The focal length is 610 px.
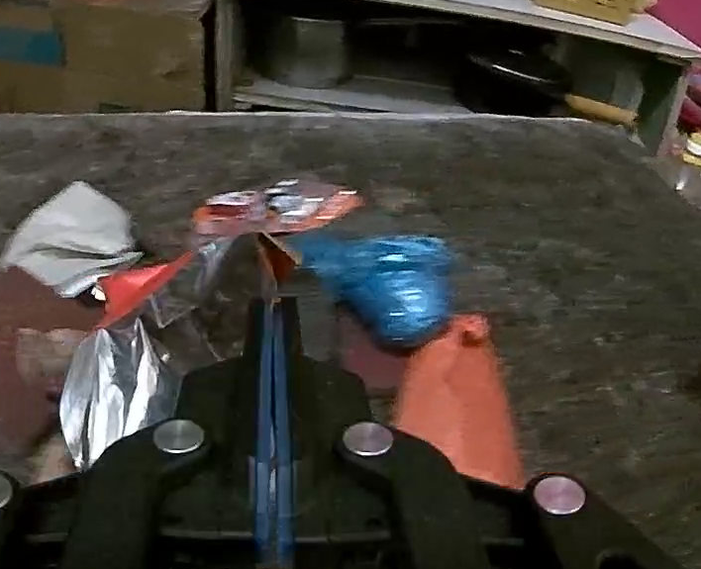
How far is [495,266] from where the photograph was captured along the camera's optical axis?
39.3 cm

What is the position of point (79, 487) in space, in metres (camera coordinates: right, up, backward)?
(-0.035, -0.028, -0.073)

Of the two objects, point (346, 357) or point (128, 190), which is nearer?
point (346, 357)

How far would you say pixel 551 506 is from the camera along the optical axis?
73 millimetres

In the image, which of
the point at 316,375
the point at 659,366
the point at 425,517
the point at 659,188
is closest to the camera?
the point at 425,517

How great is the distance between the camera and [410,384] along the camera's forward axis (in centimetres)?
29.1

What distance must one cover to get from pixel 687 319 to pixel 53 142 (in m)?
0.47

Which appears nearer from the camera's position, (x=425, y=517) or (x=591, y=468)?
(x=425, y=517)

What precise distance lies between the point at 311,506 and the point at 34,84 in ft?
2.69

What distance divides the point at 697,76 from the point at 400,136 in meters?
1.12

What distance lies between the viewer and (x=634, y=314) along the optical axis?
367 millimetres

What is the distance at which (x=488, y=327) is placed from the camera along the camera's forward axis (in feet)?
1.15

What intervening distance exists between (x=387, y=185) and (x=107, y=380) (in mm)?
341

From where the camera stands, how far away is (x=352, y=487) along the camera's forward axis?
0.265 ft

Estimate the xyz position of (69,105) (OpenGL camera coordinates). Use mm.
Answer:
(-376, 233, -732)

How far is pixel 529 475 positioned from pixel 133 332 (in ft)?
0.67

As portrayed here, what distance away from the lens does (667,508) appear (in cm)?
25.7

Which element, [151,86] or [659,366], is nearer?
[659,366]

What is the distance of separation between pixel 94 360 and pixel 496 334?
0.25m

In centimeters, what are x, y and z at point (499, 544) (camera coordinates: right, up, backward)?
(2.0, -3.5, -7.4)

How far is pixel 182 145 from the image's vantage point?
1.450 feet

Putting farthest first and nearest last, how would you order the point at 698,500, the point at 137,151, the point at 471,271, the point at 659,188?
1. the point at 659,188
2. the point at 137,151
3. the point at 471,271
4. the point at 698,500

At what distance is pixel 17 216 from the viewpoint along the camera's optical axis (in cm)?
35.6
